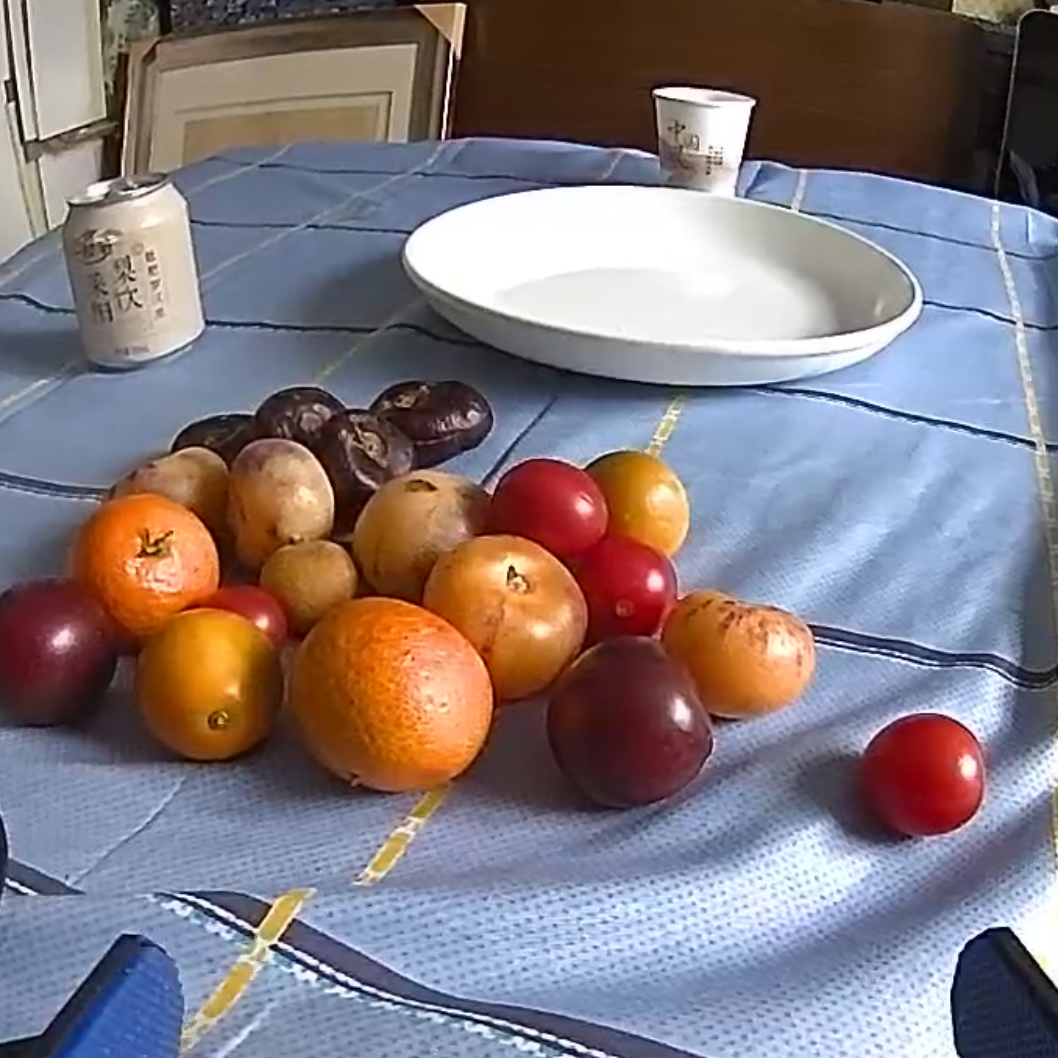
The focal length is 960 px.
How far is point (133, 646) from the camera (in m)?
0.25
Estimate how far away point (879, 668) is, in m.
0.27
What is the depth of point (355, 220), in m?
0.61
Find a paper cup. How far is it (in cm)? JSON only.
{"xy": [699, 124], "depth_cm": 59.3}
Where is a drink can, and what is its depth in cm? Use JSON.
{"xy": [127, 230], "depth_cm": 38.1}
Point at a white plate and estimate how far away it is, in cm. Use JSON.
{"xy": [595, 280], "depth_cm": 49.3}
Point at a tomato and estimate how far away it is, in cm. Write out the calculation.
Position in the image: (924, 779)
Edges: (922, 715), (922, 835)
Apparent span = 835 − 715 = 120 px
Real span ≈ 2.9 cm
Distance from the camera = focal length × real span ÷ apparent span = 960 × 2.9 ÷ 120 = 23.2 cm
